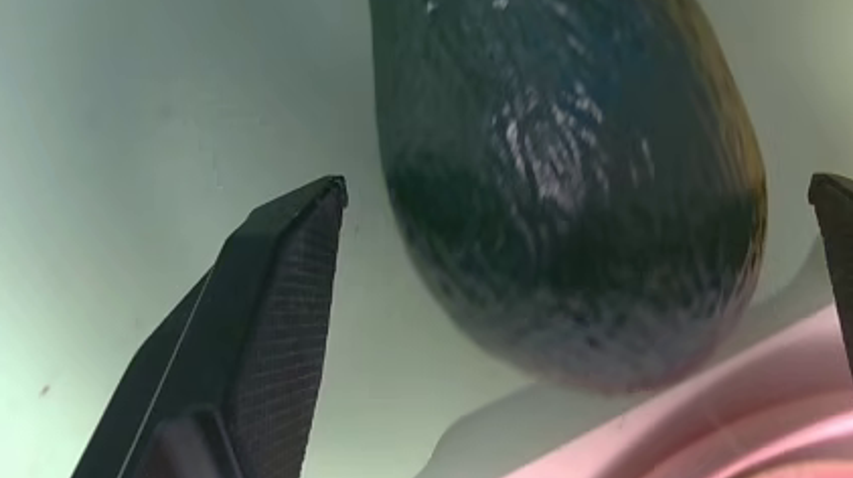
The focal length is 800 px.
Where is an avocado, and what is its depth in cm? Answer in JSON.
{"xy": [564, 96], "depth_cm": 10.8}
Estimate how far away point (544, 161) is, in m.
0.11
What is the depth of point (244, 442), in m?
0.08
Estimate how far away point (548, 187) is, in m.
0.11
